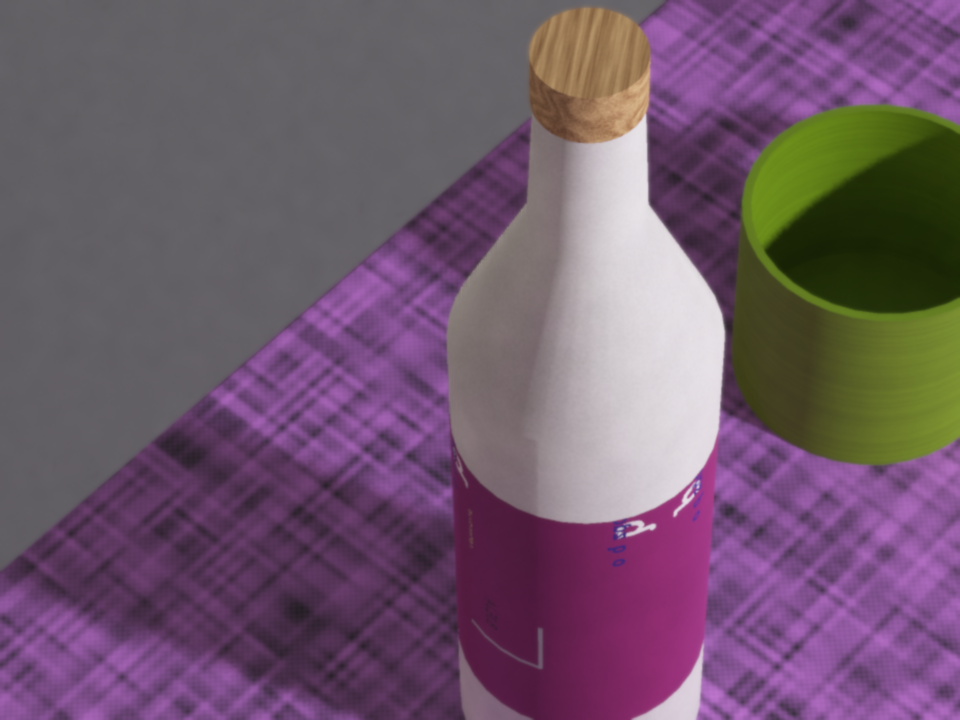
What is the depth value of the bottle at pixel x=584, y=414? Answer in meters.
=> 0.906
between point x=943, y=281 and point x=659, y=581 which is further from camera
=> point x=943, y=281
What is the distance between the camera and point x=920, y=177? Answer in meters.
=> 1.143
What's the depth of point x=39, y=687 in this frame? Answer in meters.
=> 1.086
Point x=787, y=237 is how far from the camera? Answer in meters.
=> 1.161
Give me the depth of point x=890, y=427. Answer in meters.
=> 1.116
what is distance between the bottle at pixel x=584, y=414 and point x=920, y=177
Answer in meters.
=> 0.276
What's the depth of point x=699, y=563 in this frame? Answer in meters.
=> 0.992
